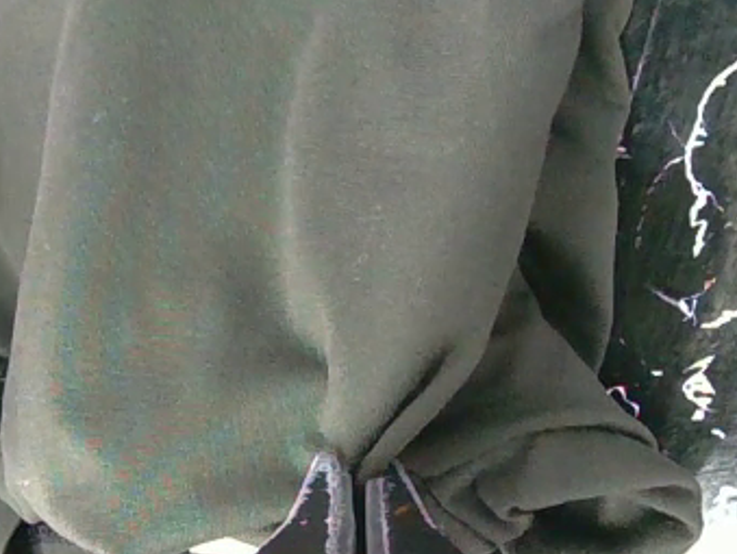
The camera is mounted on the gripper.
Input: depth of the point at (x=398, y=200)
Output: About 139 millimeters.
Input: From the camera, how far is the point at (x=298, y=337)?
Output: About 148 millimeters.
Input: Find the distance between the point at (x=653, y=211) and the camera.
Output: About 181 millimeters.
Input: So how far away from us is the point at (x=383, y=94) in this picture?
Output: About 141 millimeters.
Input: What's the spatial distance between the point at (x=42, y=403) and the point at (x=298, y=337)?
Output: About 50 millimeters.
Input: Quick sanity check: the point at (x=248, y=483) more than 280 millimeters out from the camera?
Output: No.
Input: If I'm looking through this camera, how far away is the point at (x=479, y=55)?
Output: About 139 millimeters.
